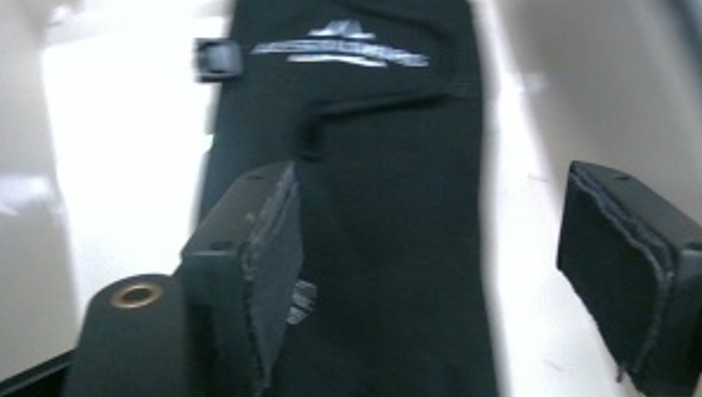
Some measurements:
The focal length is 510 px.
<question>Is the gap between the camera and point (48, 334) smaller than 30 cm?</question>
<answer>Yep</answer>
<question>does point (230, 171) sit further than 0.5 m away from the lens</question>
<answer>Nope</answer>
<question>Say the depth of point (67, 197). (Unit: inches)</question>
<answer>8 in</answer>
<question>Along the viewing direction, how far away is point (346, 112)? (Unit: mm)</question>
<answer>214 mm</answer>
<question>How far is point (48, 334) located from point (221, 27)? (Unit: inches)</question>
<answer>5 in</answer>
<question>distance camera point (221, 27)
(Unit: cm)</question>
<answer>22 cm</answer>
